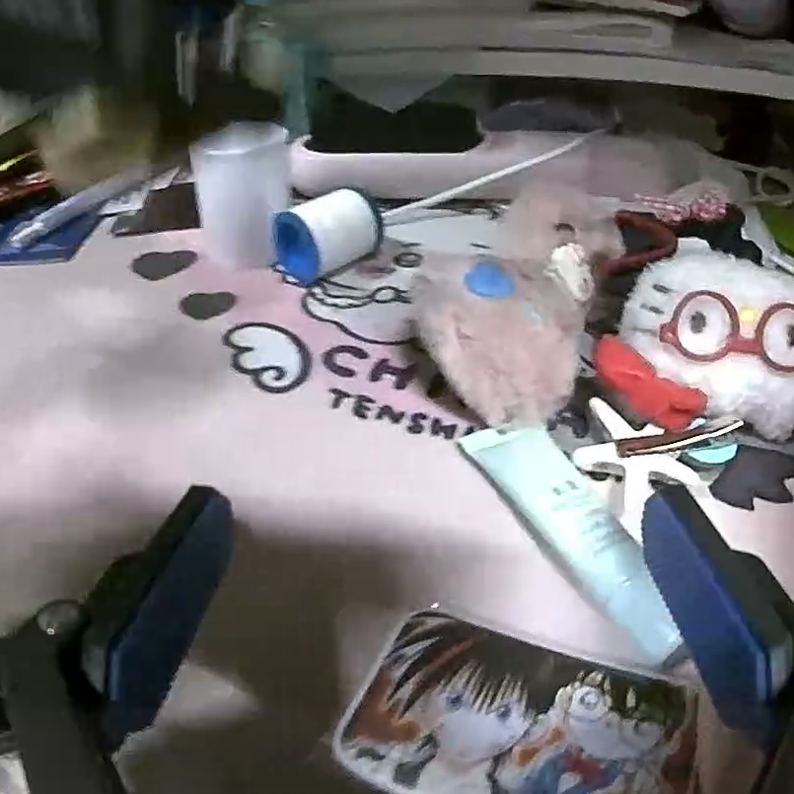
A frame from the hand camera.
1. In a pixel editor, which arrow, right or left, would you hold to drag a marker placed on the pale blue tube over to the blue-capped roll?
left
2. Scanning sideways across the image, starting from which edge, right or left, would the anime-print card at (521, 735) turn up sooner?
right
3. If the anime-print card at (521, 735) were turned to face toward the blue-capped roll, which way would it face in the image, right or left?
left
4. If something moved straight from the lens to each object at the same pace, which trip, to the blue-capped roll or the pale blue tube, would be slower?
the blue-capped roll
5. If you scatter-plot the objects' pixel coordinates on matplotlib's default y-up axes without inverting them, which of the blue-capped roll or the anime-print card at (521, 735) is plotted lower?
the blue-capped roll
